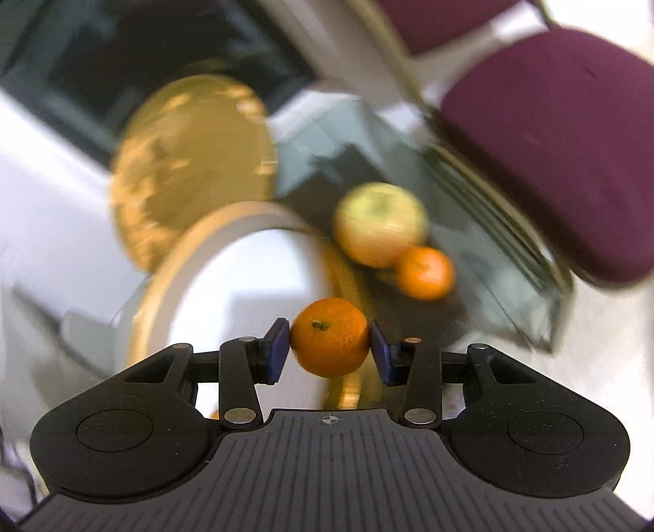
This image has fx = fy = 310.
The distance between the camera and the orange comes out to twenty-five centimetres.
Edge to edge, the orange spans five centimetres.
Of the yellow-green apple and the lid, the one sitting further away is the lid.
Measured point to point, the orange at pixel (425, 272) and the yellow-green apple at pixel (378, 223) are six centimetres apart.
